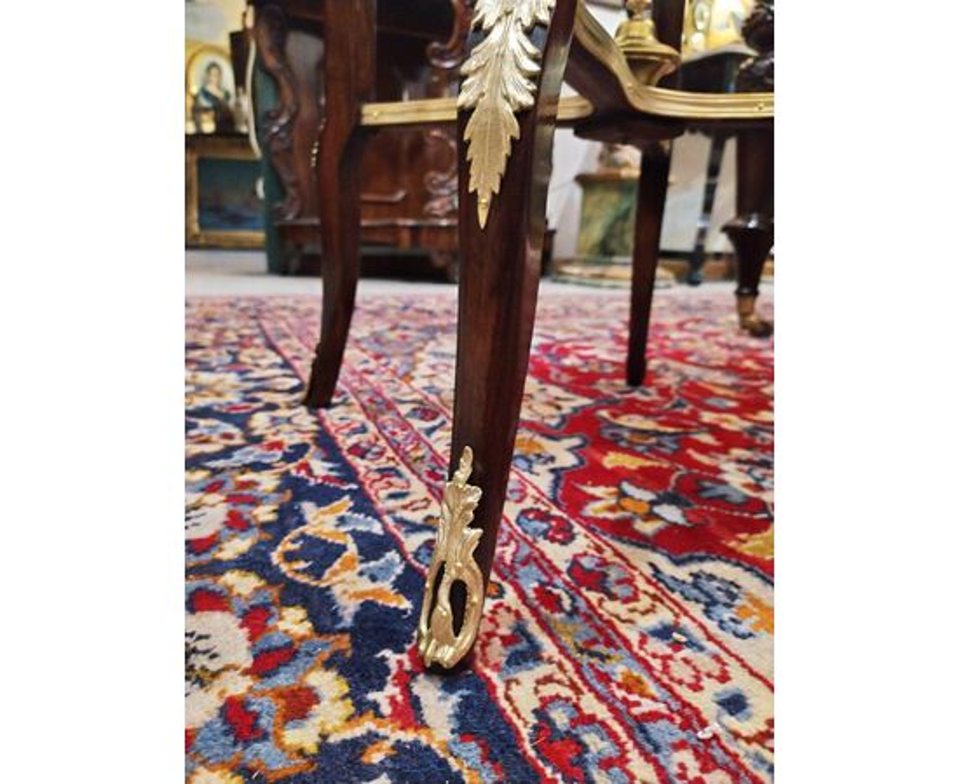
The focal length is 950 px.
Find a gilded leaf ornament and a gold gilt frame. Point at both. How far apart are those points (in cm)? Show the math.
Gilded leaf ornament: pixel (452, 574), depth ≈ 46.2 cm
Gold gilt frame: pixel (194, 194), depth ≈ 297.0 cm
Offset in the image plane ≈ 113.2 cm
Depth offset = 297.0 − 46.2 = 250.8 cm
Total distance = √(offset in the image plane² + depth offset²) = √(113.2² + 250.8²) = 275.2 cm
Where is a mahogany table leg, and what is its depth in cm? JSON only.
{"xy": [646, 253], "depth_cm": 84.3}
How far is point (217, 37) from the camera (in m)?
3.097
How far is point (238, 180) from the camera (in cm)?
305.1
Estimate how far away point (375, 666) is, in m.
0.458
